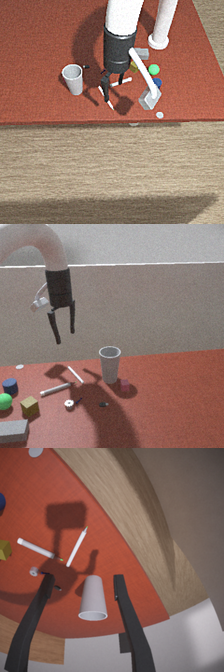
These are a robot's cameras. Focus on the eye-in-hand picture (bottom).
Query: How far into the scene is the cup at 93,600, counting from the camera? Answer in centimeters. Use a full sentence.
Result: The cup at 93,600 has a depth from the camera of 24.4 centimeters.
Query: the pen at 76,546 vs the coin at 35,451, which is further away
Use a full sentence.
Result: Comparing how far the pen at 76,546 and the coin at 35,451 are from the camera, the farther is the pen.
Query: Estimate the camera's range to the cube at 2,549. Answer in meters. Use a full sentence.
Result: The estimated depth of the cube at 2,549 from the camera is 0.177 meters.
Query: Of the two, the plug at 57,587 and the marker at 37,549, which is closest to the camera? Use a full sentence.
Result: Between the plug at 57,587 and the marker at 37,549, the one that comes first in depth is the marker.
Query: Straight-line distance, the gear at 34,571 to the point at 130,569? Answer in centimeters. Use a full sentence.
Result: distance from the gear at 34,571 to the point at 130,569 is roughly 24.7 centimeters
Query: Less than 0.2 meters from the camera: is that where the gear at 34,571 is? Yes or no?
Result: No
